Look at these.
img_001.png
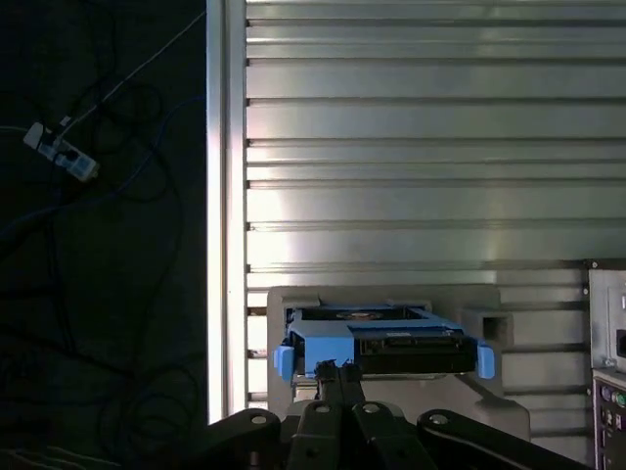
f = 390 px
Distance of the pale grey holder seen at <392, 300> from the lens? Roughly 35.1 centimetres from the viewpoint.
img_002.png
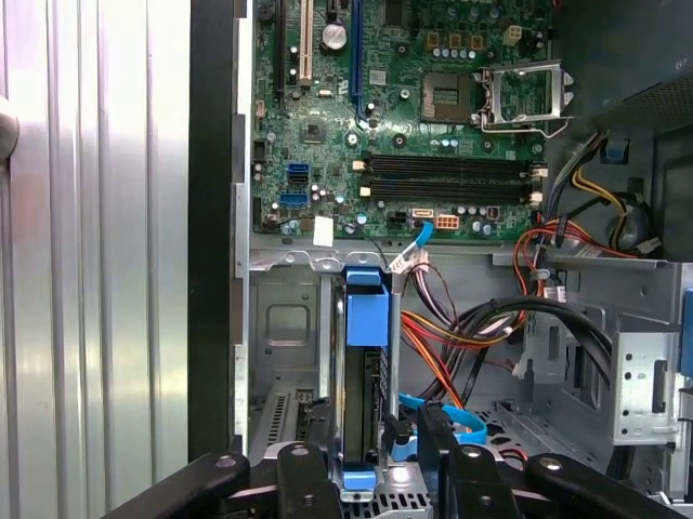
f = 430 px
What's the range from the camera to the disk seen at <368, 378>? The depth is 22.3 centimetres.
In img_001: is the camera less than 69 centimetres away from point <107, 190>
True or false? false
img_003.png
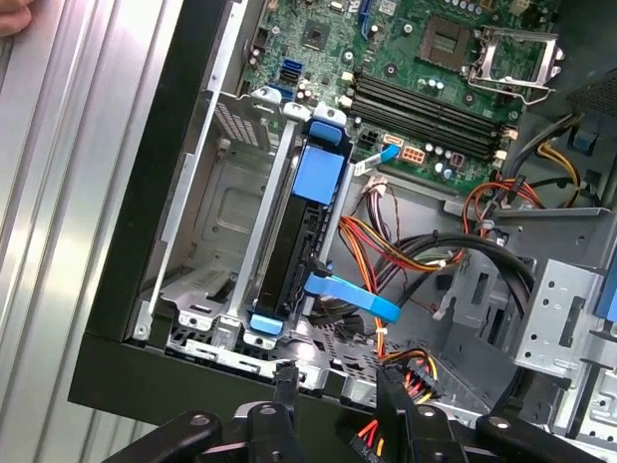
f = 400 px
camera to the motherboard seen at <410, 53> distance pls About 34.7 centimetres.
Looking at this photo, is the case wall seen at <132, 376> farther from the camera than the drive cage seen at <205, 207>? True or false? false
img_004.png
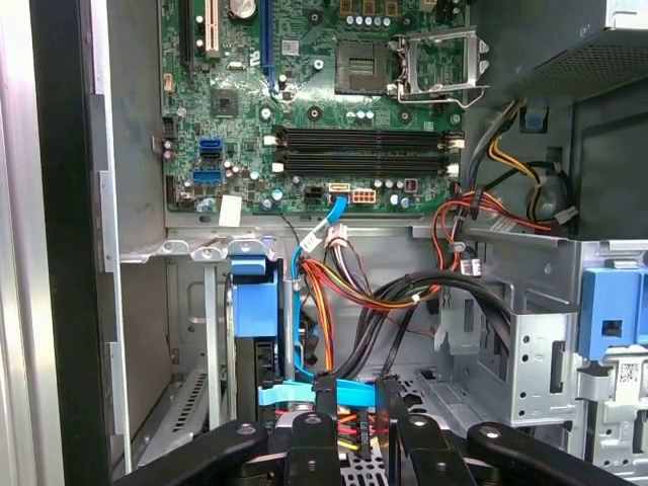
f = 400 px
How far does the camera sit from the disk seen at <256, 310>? It's roughly 20.1 centimetres from the lens.
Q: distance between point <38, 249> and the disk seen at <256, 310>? I get 25.6 centimetres.
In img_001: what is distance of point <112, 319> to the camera Looks like 114.3 centimetres.
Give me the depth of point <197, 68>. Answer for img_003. 18.5 centimetres.
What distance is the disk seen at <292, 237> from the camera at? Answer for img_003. Approximately 21.0 centimetres.
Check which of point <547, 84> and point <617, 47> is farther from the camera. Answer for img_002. It's point <547, 84>.
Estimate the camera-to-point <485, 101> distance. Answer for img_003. It's roughly 35.2 centimetres from the lens.
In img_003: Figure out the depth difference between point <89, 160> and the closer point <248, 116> 11.6 centimetres behind.
